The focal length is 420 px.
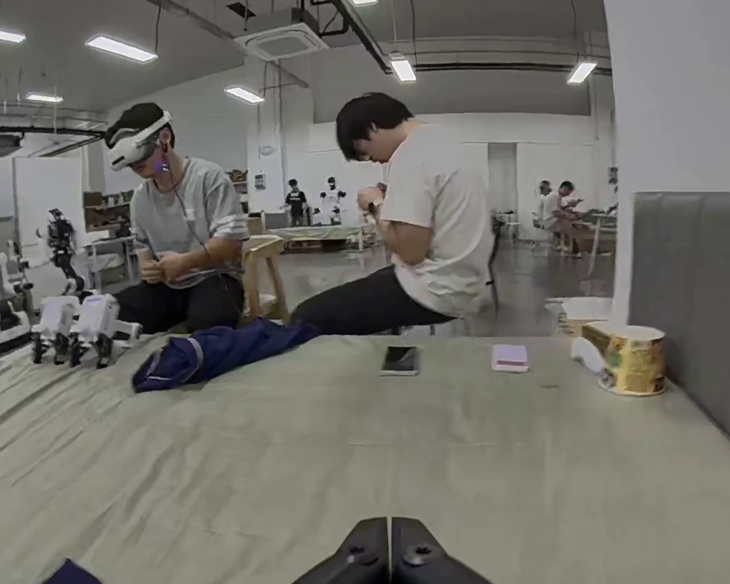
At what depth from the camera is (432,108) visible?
8198 mm

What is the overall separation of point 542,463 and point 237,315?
117.4 cm

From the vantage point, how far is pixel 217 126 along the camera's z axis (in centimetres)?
899.9

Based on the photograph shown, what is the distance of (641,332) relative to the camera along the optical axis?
0.679 metres

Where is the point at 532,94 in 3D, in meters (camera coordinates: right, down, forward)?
(3.332, -4.122, 7.701)

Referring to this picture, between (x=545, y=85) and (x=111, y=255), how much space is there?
8.727 meters

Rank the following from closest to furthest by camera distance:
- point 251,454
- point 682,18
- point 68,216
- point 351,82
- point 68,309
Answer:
point 251,454, point 682,18, point 68,309, point 68,216, point 351,82

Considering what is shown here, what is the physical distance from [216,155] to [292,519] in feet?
32.465

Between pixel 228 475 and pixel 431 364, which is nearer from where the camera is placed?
pixel 228 475

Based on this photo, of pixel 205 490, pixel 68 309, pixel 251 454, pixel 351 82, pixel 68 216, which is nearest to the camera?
pixel 205 490

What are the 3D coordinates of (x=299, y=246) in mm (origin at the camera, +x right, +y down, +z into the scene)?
(-1347, -943, 8655)

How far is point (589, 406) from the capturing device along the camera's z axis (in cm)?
63.3

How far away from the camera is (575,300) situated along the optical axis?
10.819ft

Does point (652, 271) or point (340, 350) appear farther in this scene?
point (340, 350)

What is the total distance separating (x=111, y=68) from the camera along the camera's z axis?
7.898 meters

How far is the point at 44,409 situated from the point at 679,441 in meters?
1.178

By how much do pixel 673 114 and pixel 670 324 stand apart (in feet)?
1.784

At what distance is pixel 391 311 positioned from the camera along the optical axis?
47.51 inches

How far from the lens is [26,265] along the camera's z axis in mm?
3518

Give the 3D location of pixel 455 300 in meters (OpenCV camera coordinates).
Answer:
(0.262, 0.022, 1.207)

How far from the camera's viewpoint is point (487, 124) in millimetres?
7999

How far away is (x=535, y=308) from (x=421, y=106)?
20.432 ft
